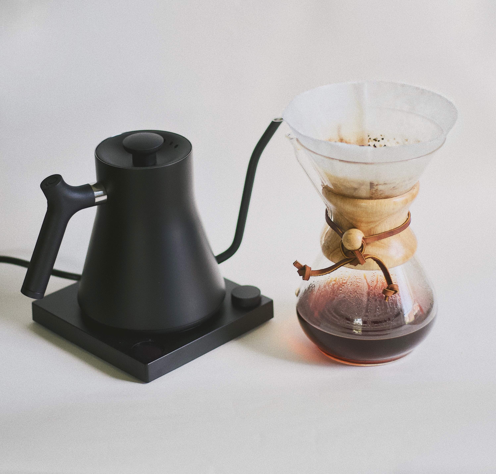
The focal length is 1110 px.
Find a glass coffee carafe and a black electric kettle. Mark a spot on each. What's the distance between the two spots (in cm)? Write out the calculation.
Glass coffee carafe: at (366, 216), depth: about 93.3 cm
Black electric kettle: at (140, 235), depth: about 98.1 cm
Difference across the image: about 19.6 cm
Depth difference = 98.1 - 93.3 = 4.8 cm
Total distance = sqrt(difference across the image^2 + depth difference^2) = sqrt(19.6^2 + 4.8^2) = 20.2 cm
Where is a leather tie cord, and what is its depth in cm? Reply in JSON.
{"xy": [357, 256], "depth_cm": 94.0}
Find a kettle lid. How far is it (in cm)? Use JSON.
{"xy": [143, 148], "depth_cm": 95.7}
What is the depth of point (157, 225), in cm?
98.1
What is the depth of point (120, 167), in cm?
95.6
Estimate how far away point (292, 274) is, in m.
1.167
